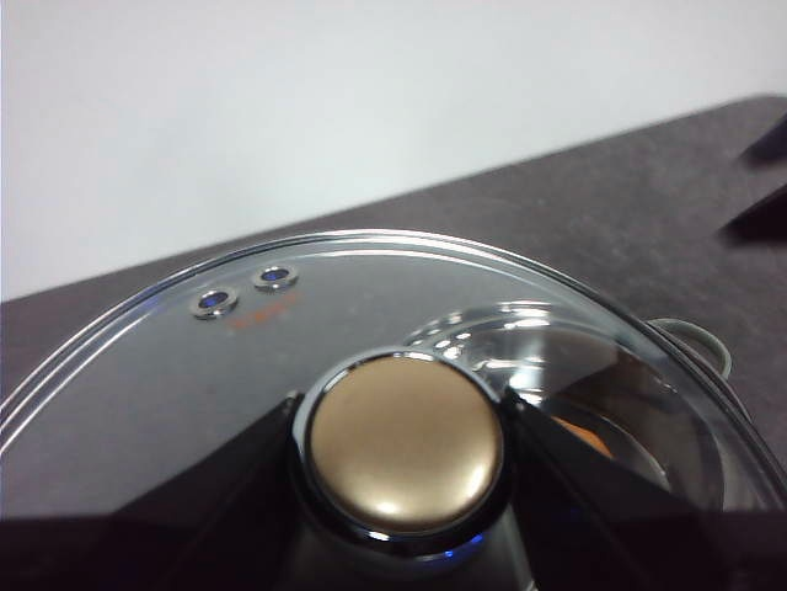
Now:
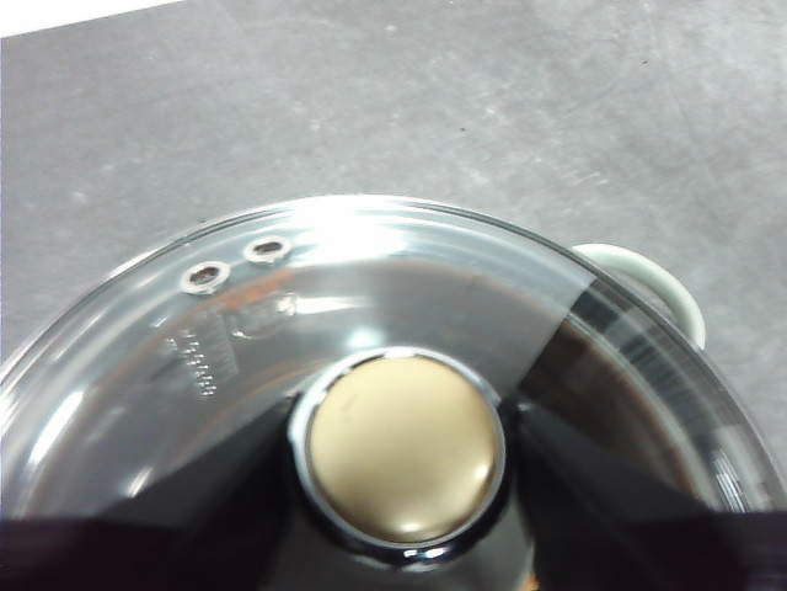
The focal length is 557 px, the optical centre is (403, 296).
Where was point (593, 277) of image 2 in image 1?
[655, 327]
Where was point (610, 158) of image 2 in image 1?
[710, 282]
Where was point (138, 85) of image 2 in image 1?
hidden
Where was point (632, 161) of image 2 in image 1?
[728, 284]
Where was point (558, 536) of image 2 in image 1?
on the gripper
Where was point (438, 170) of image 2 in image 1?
hidden
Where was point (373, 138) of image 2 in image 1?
hidden
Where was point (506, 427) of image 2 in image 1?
on the gripper
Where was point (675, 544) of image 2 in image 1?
on the gripper
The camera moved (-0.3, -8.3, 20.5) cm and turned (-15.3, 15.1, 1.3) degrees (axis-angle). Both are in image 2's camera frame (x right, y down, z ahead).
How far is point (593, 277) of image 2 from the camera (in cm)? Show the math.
Match in image 1: (655, 327)
Lens distortion: small
With the camera's turn undone = (655, 327) rotated by (15.3, -15.1, -1.3) degrees = (495, 175)
Disparity in y = 175 − 277 = -102 px
Pixels from centre = 175 − 296 = -121 px
Depth = (focal length × move down − pixels from centre × move ahead) ÷ disparity = (557 × (-8.3) − (-121) × 20.5) ÷ (-102) = (-4623.1 − (-2480.5)) ÷ (-102) = -2142.6 ÷ (-102) = 21.0 cm
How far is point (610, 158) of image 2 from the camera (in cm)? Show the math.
Match in image 1: (710, 282)
Lens distortion: small
With the camera's turn undone = (710, 282) rotated by (15.3, -15.1, -1.3) degrees = (545, 132)
Disparity in x = 545 − 610 = -65 px
Pixels from centre = 545 − 403 = 142 px
Depth = (focal length × move right − pixels from centre × move ahead) ÷ disparity = (557 × (-0.3) − 142 × 20.5) ÷ (-65) = (-167.1 − 2911) ÷ (-65) = -3078.1 ÷ (-65) = 47.4 cm
